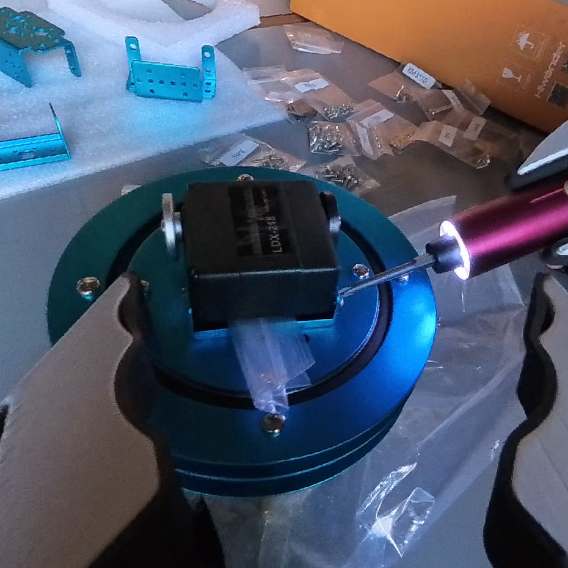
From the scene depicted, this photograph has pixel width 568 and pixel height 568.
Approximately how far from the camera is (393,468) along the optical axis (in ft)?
0.646

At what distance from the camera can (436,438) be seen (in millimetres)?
207

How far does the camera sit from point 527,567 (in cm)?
6.4

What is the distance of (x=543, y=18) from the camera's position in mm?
341

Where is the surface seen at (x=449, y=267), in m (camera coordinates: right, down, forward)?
(0.052, -0.005, 0.147)

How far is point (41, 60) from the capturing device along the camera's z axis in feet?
1.227

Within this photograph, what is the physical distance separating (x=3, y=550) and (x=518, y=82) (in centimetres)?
42.5

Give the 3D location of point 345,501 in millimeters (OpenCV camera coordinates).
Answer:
(25, 87, 187)

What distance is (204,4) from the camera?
0.461m

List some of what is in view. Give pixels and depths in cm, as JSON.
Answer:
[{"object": "black servo", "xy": [261, 254], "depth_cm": 13.5}, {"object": "open orange box", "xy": [426, 32], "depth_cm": 40.4}]

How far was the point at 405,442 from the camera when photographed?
0.205m

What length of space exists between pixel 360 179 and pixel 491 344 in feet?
0.459

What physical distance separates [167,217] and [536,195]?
0.357 ft

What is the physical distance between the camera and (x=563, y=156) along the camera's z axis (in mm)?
145
